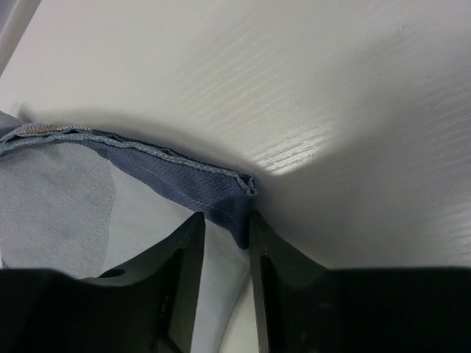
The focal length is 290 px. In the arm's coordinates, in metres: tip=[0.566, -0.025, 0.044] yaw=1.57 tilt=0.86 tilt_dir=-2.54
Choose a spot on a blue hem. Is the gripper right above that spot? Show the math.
Blue hem: pixel (221, 184)
Going straight down, the gripper lands at: (226, 216)
Error right in the picture ≈ 0.002 m
Error up in the picture ≈ 0.018 m
Picture right, in the arm's axes = (cos(yaw), sin(yaw)) = (cos(1.57), sin(1.57)) = (0.001, 1.000)
Picture up, in the arm's axes = (-sin(yaw), cos(yaw)) = (-1.000, 0.001)
Move = error right × picture right + error up × picture up = 0.002 × (0.001, 1.000) + 0.018 × (-1.000, 0.001) = (-0.018, 0.002) m
Goal = tip + move = (0.566, -0.025) + (-0.018, 0.002) = (0.548, -0.023) m
Length of the move = √((-0.018)² + 0.002²) = 0.018 m
Lined up (within 0.02 m)? 0.018 < 0.02, so yes
